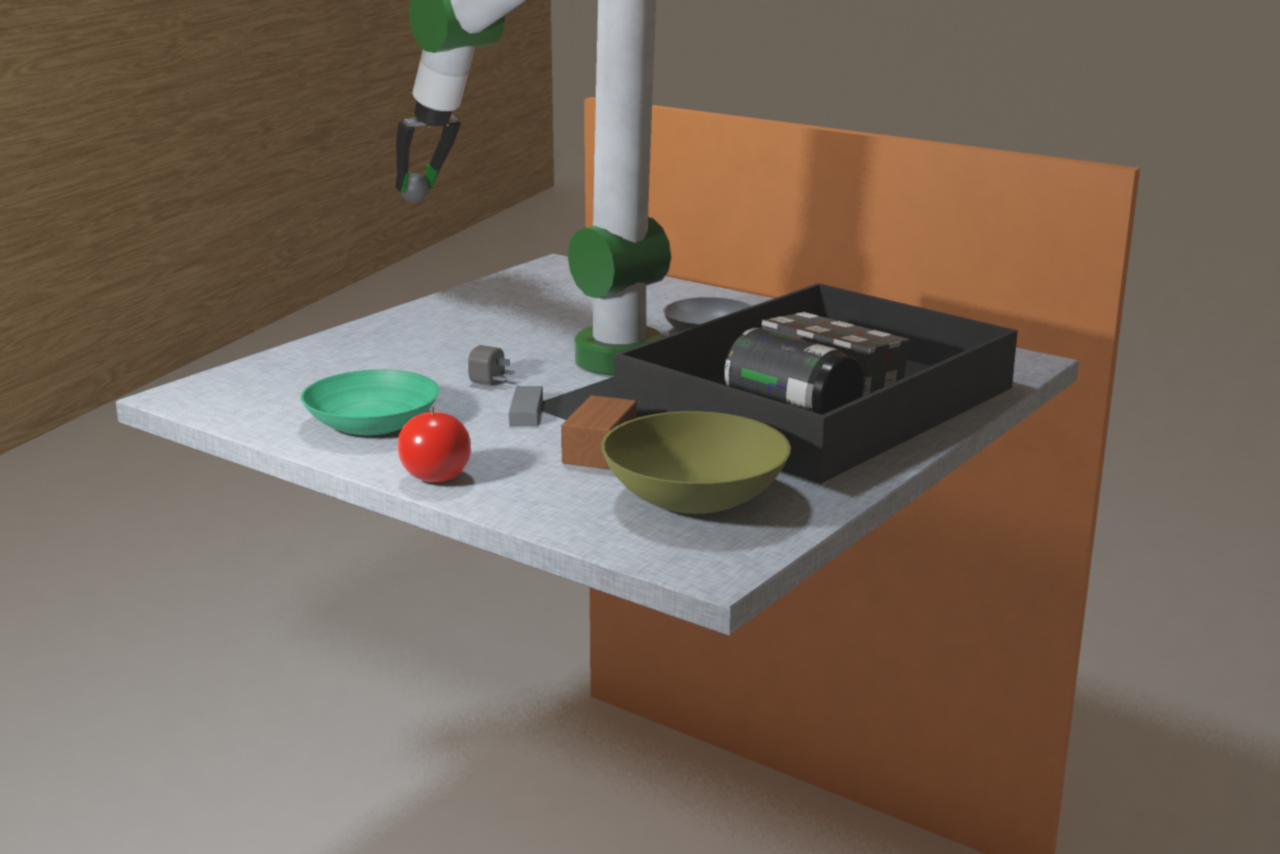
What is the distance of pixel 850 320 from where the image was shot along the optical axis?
2031mm

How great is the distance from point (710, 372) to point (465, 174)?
4332 millimetres

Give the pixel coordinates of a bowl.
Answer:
(695, 459)

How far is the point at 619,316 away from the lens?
6.328 ft

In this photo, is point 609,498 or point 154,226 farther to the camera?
point 154,226

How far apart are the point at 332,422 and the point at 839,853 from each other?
3.954ft

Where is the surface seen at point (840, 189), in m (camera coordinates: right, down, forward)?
(0.293, -0.347, 2.244)

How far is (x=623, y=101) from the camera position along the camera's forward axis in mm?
1823

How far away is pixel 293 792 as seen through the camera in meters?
2.598

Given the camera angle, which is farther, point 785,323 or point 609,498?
point 785,323

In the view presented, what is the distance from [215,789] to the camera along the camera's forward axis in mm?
2605

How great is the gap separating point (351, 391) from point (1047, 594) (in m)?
1.067

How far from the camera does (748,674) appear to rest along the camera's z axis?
2633 mm

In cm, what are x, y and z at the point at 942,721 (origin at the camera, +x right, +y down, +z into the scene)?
(47.7, 46.5, 242.2)

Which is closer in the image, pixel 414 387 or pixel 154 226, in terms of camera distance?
pixel 414 387

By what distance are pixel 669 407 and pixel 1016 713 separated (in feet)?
3.025

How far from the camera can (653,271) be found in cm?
192.4

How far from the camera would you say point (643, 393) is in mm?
1767
